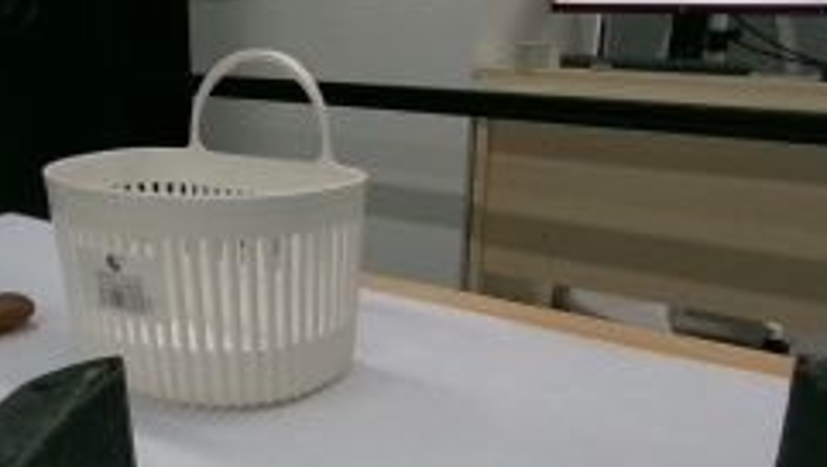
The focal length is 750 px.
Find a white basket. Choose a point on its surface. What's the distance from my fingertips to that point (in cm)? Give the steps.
Where the fingertips would meet: at (448, 386), depth ≈ 11.2 cm
White basket: at (207, 235), depth ≈ 30.8 cm
Forward = object depth - fingertip depth = 30.8 - 11.2 = 19.6 cm
Right of the fingertips ≈ -8.4 cm
Down from the fingertips ≈ -5.1 cm
Total distance = √(forward² + right² + down²) = √(19.6² + (-8.4)² + (-5.1)²) = 21.9 cm
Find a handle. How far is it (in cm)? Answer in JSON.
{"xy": [255, 56], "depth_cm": 38.1}
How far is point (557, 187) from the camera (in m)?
1.471
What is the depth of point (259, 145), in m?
1.743
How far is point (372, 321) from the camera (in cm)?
46.4
